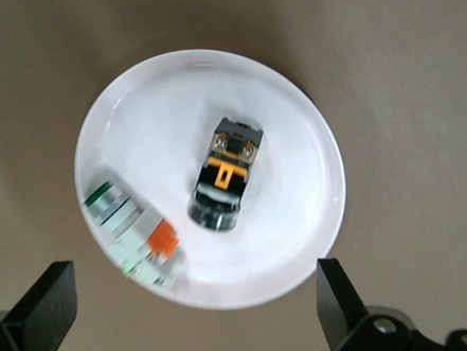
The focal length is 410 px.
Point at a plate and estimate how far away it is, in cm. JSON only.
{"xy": [294, 178], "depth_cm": 27.1}
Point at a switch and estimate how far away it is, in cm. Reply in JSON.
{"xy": [226, 174], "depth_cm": 24.6}
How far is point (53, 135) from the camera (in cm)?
30.3
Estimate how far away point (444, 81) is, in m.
0.248
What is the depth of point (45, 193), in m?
0.317
